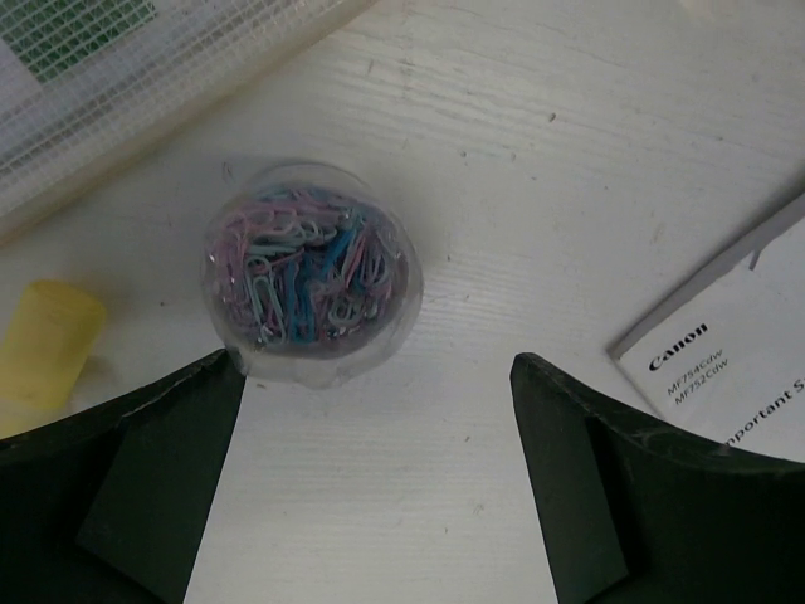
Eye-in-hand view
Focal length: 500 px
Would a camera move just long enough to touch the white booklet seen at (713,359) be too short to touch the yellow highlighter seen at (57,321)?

No

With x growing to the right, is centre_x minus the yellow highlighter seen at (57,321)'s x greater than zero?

Yes

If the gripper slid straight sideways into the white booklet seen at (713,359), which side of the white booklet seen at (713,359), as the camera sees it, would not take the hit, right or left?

Right

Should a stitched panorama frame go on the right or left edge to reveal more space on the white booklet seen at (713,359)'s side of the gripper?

Right

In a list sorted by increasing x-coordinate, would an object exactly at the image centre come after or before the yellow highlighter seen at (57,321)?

After

